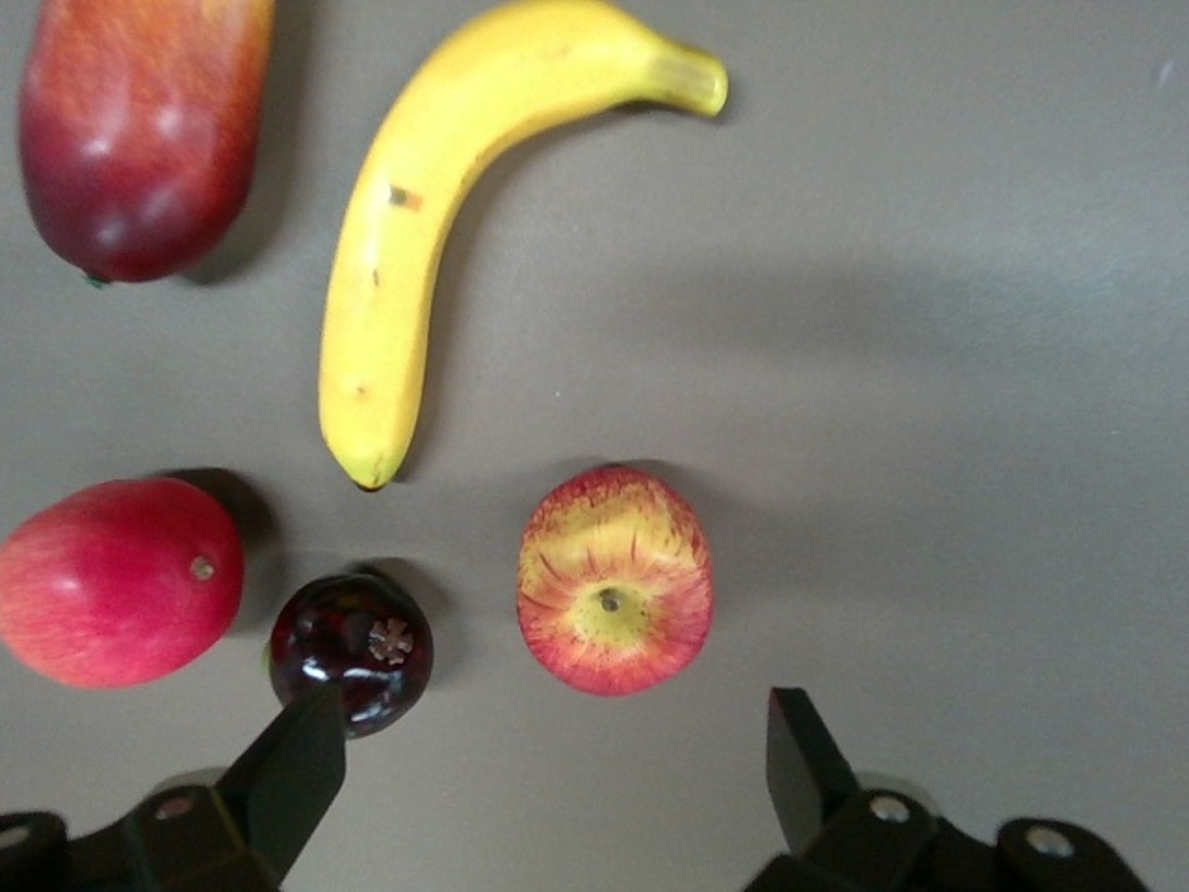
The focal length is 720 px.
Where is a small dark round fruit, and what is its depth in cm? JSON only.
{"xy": [352, 647], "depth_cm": 25.2}
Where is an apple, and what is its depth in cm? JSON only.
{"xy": [617, 580], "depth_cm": 22.7}
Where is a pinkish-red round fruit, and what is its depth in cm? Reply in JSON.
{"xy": [117, 580], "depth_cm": 23.5}
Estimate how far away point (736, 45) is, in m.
0.24
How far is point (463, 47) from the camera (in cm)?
21.9
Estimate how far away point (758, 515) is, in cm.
28.3
